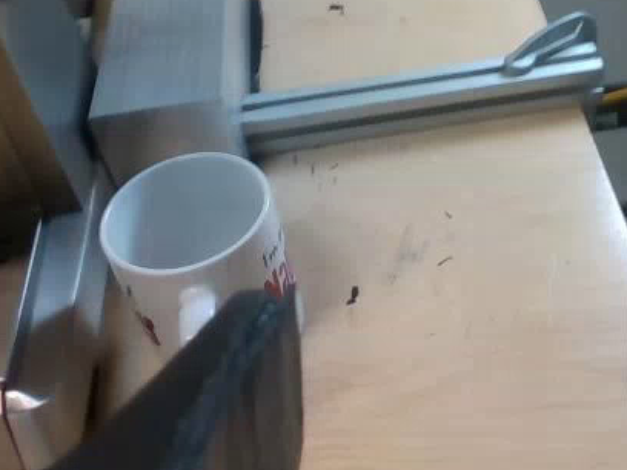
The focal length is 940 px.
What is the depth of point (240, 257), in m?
0.436
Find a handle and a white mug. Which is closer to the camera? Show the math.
Handle: at (194, 295), depth ≈ 42.8 cm
White mug: at (189, 231), depth ≈ 50.4 cm
Compare the depths: 42.8 < 50.4
Closer to the camera: handle
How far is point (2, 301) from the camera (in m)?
0.469
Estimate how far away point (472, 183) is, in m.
0.587
